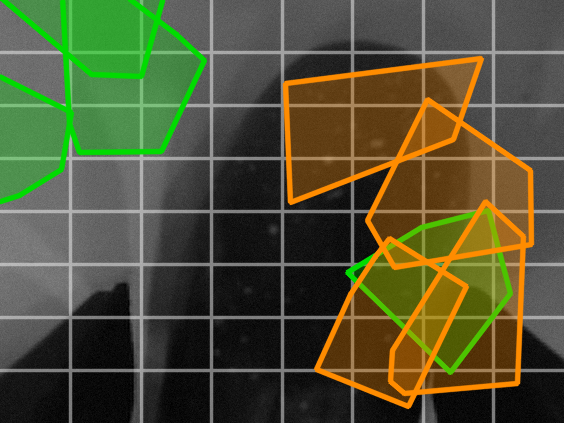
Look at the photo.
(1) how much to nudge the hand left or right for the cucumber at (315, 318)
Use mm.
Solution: right 4 mm
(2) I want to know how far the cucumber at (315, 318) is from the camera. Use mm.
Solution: 96 mm
